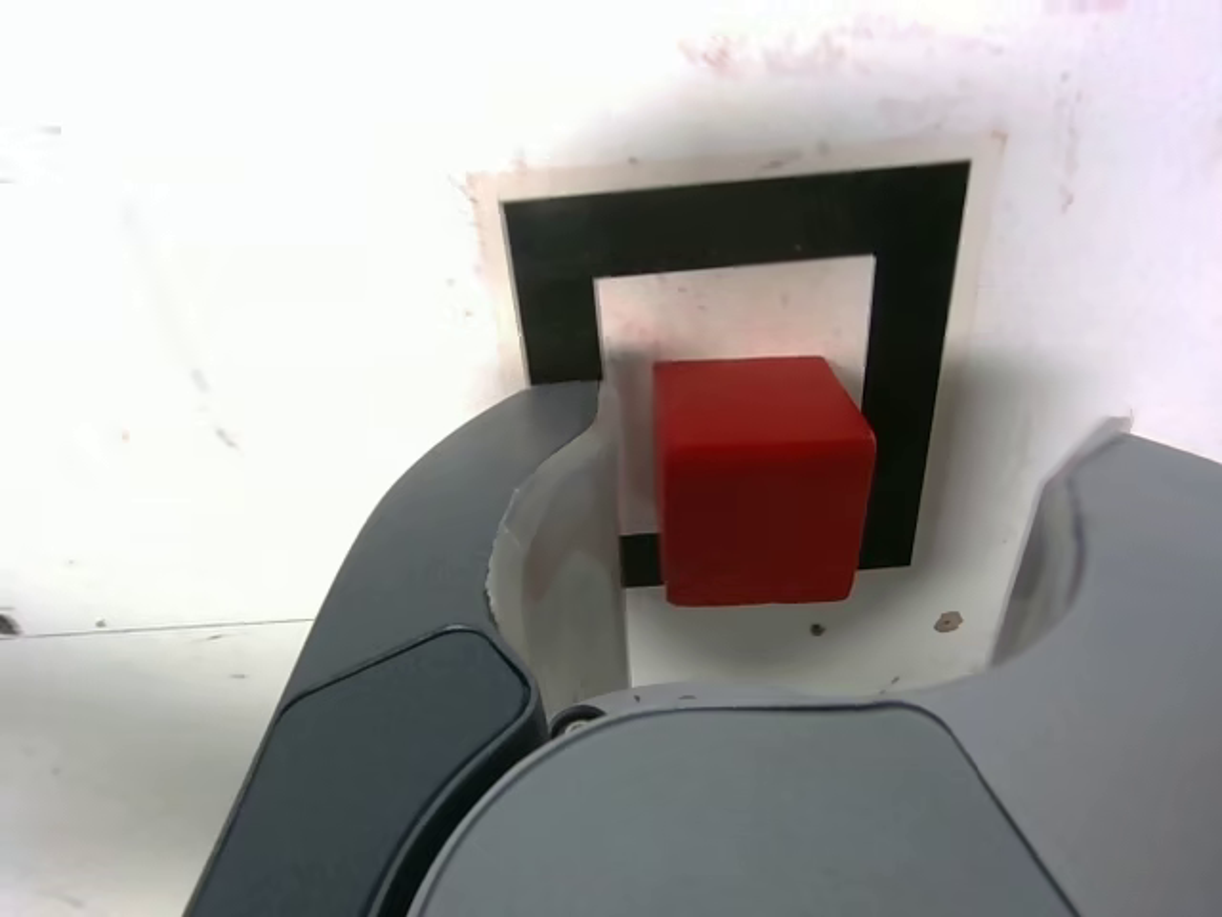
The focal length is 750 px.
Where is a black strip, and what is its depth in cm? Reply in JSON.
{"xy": [892, 214], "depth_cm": 15.8}
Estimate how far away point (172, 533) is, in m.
0.199
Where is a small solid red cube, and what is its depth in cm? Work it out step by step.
Location: (760, 440)
Opposite edges: (658, 485), (870, 477)
Size in pixels = sqrt((870 - 658)^2 + (485 - 477)^2) = 212 px
Physical size: about 4.0 cm
Depth = focal length * physical size / size in pixels = 750 * 4.0 / 212 = 14.2 cm
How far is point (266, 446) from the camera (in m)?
0.185
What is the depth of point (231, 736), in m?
0.241
